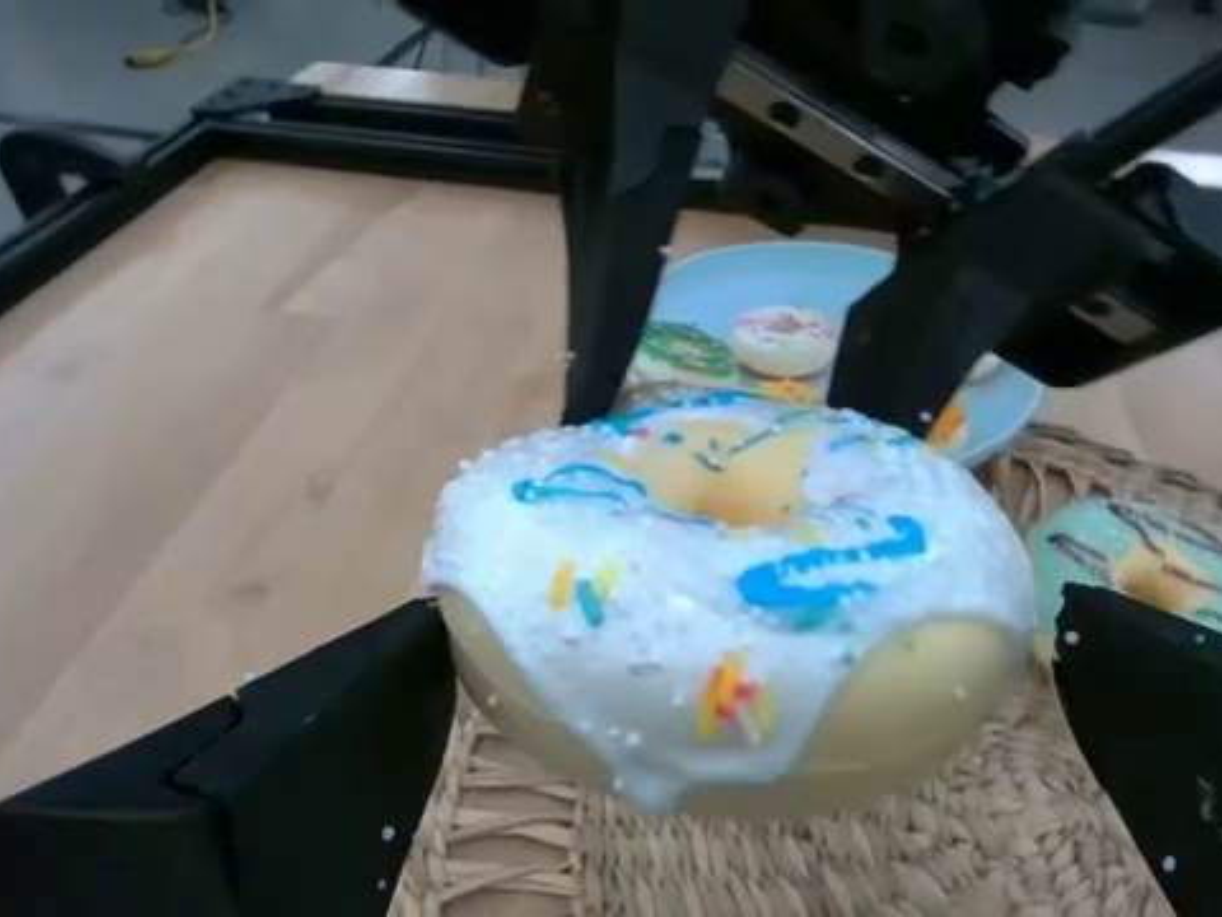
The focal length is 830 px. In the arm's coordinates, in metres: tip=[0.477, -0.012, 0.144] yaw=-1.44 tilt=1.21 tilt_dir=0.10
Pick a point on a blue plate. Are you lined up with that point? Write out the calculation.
Blue plate: pixel (726, 281)
Going straight down, the gripper lands at: (750, 610)
Offset right in the image ≈ 0.022 m, ignoring height (the point only appears left of the landing spot because of the viewpoint)
Offset up in the image ≈ 0.290 m
Image right, in the arm's axes = (cos(yaw), sin(yaw)) = (cos(-1.44), sin(-1.44)) = (0.130, -0.991)
Image up, in the arm's axes = (-sin(yaw), cos(yaw)) = (0.991, 0.130)
Move = offset right × image right + offset up × image up = 0.022 × (0.130, -0.991) + 0.290 × (0.991, 0.130) = (0.290, 0.016) m
New position = tip + move = (0.477, -0.012) + (0.290, 0.016) = (0.767, 0.004) m
Distance to move = √(0.290² + 0.016²) = 0.290 m
Lined up (within 0.02 m)? 0.290 ≥ 0.02, so no
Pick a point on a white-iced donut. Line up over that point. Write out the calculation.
White-iced donut: pixel (731, 582)
Going straight down, the gripper lands at: (750, 610)
Offset right in the image ≈ -0.006 m
Offset up in the image ≈ -0.013 m, ignoring height (the point only appears above the landing spot because of the viewpoint)
Image right, in the arm's axes = (cos(yaw), sin(yaw)) = (cos(-1.44), sin(-1.44)) = (0.130, -0.991)
Image up, in the arm's axes = (-sin(yaw), cos(yaw)) = (0.991, 0.130)
Move = offset right × image right + offset up × image up = -0.006 × (0.130, -0.991) + (-0.013) × (0.991, 0.130) = (-0.014, 0.004) m
New position = tip + move = (0.477, -0.012) + (-0.014, 0.004) = (0.463, -0.008) m
Distance to move = √((-0.014)² + 0.004²) = 0.015 m
Already lined up (within 0.02 m)? 0.015 < 0.02, so yes
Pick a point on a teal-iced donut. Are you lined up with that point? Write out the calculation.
Teal-iced donut: pixel (1106, 543)
Going straight down, the gripper lands at: (750, 610)
Offset right in the image ≈ 0.136 m
Offset up in the image ≈ 0.114 m
Image right, in the arm's axes = (cos(yaw), sin(yaw)) = (cos(-1.44), sin(-1.44)) = (0.130, -0.991)
Image up, in the arm's axes = (-sin(yaw), cos(yaw)) = (0.991, 0.130)
Move = offset right × image right + offset up × image up = 0.136 × (0.130, -0.991) + 0.114 × (0.991, 0.130) = (0.131, -0.120) m
New position = tip + move = (0.477, -0.012) + (0.131, -0.120) = (0.608, -0.132) m
Distance to move = √(0.131² + (-0.120)²) = 0.178 m
Lined up (within 0.02 m)? 0.178 ≥ 0.02, so no
